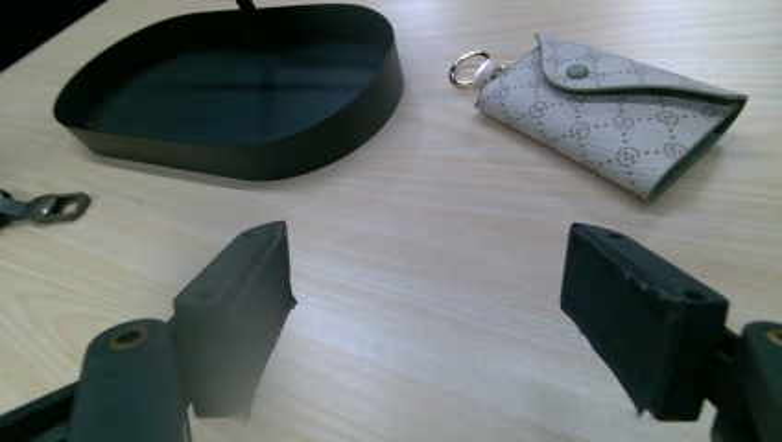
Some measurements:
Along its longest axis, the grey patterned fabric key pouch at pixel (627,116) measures 5.9 in.
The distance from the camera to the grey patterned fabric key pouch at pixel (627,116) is 7.1 in.
